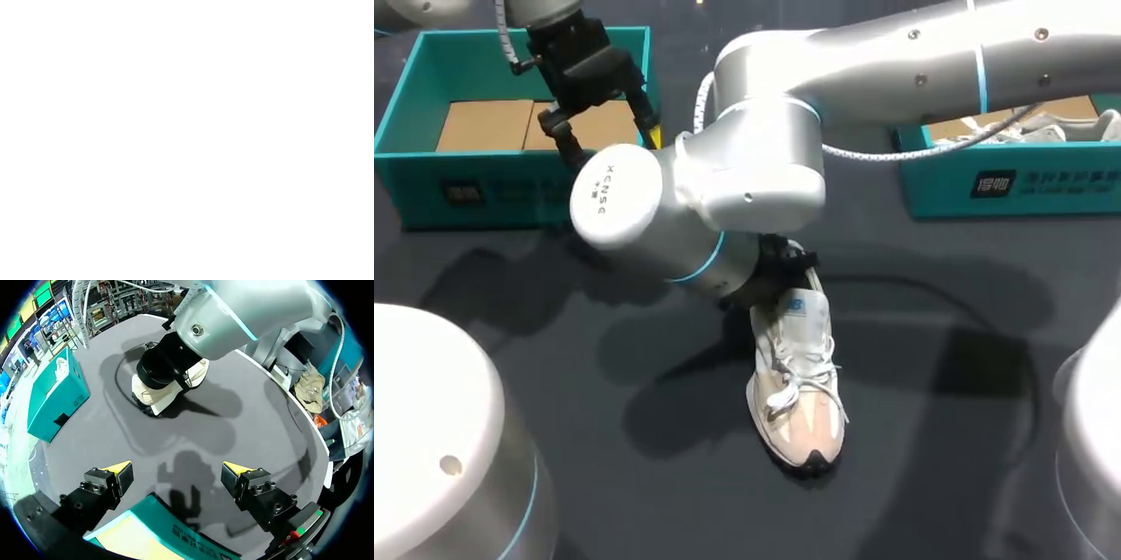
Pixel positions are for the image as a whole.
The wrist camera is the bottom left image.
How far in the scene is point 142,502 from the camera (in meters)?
0.231

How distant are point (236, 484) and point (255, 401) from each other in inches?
14.73

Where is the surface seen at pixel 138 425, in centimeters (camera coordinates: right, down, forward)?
(-12.2, 1.6, 32.5)

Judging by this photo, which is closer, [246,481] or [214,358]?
[246,481]

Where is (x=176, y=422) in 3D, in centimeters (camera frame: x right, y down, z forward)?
(-1.7, 0.6, 33.2)

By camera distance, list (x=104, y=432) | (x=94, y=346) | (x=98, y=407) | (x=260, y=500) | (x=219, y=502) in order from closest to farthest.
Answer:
(x=260, y=500), (x=219, y=502), (x=104, y=432), (x=98, y=407), (x=94, y=346)

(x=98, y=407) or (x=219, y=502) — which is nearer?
(x=219, y=502)

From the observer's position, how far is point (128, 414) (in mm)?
338

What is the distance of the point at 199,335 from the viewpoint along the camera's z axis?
0.136 meters

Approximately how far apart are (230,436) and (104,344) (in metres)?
0.798

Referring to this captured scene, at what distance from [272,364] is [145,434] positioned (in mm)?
1076

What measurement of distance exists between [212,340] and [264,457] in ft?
1.089

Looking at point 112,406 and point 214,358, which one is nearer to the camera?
point 214,358

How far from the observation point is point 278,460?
0.942 ft

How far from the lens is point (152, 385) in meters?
0.196

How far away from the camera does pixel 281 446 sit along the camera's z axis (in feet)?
1.000

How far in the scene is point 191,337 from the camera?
0.462 ft

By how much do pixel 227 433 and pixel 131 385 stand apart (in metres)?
0.338

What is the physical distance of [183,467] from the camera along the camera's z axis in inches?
11.19

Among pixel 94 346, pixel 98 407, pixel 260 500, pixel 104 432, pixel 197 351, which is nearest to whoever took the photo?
pixel 260 500

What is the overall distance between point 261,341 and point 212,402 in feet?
1.960

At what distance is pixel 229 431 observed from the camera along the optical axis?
32.4cm

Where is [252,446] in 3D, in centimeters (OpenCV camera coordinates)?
(19.7, 7.6, 30.7)
